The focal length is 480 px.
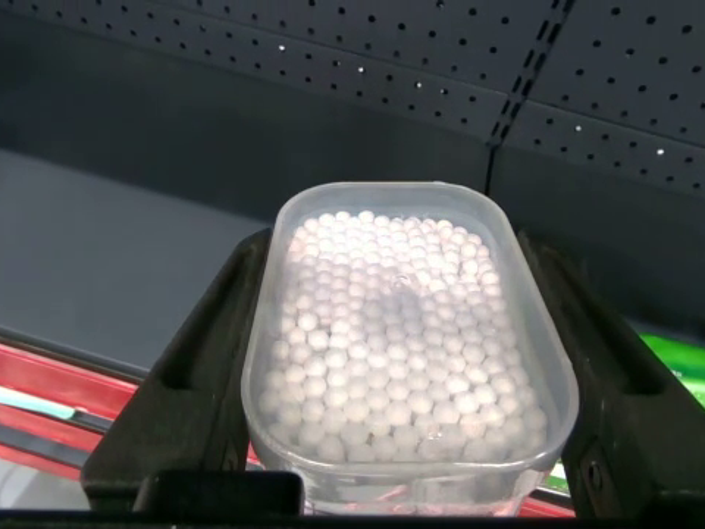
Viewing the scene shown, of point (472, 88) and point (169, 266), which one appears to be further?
point (472, 88)

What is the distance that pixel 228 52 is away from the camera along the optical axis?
451 millimetres

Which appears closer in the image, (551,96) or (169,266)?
(169,266)

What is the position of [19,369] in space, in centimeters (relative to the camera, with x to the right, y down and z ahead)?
(-22.4, 7.1, 32.1)

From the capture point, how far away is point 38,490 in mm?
1073

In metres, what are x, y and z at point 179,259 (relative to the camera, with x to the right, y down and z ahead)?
(-0.124, -0.003, 0.345)

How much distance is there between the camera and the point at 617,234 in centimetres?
41.4

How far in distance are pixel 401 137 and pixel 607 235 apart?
0.201 meters

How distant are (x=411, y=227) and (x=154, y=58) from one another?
1.445 ft

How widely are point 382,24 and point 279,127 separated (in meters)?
0.123

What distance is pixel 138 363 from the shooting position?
0.987 feet

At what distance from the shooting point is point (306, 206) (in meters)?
0.125

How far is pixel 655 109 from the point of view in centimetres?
40.3

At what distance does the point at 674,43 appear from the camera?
360 mm

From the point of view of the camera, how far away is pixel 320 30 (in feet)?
1.359

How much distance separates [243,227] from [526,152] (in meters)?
0.278

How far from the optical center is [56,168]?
37.8 centimetres

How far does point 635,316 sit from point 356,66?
317 mm

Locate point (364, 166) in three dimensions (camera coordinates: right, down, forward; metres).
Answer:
(0.011, -0.084, 0.416)

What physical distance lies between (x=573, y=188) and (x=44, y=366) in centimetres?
44.5

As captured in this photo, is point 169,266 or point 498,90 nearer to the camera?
point 169,266
